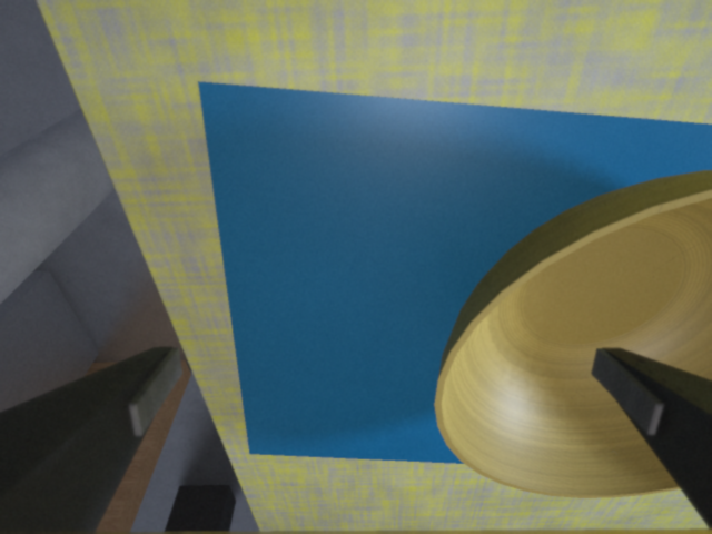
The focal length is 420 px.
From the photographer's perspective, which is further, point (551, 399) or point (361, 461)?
point (361, 461)

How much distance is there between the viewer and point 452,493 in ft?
1.245

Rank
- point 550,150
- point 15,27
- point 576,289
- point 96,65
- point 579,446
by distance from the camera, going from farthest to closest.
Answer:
point 15,27 → point 579,446 → point 576,289 → point 550,150 → point 96,65

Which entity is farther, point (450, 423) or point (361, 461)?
point (361, 461)

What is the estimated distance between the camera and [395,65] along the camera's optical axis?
0.545ft

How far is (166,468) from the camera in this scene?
6.650ft

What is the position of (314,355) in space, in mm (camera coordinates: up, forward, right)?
(-56, 269, -26)

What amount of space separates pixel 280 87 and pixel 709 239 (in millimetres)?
213

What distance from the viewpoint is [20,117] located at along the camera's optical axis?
1.020 metres

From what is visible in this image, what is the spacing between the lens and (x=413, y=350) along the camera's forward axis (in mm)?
266

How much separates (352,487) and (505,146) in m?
0.319

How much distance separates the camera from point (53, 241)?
1.296 ft

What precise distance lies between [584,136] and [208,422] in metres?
1.900

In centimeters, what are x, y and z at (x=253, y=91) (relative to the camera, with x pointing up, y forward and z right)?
(7.1, 17.2, -4.2)

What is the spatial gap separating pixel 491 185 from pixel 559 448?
0.165m

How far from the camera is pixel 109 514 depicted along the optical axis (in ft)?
3.705

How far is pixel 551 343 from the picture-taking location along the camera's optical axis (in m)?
0.254
